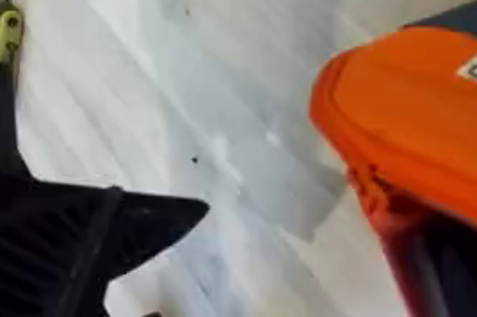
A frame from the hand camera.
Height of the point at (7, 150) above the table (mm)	137
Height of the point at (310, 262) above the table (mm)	0
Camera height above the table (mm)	234
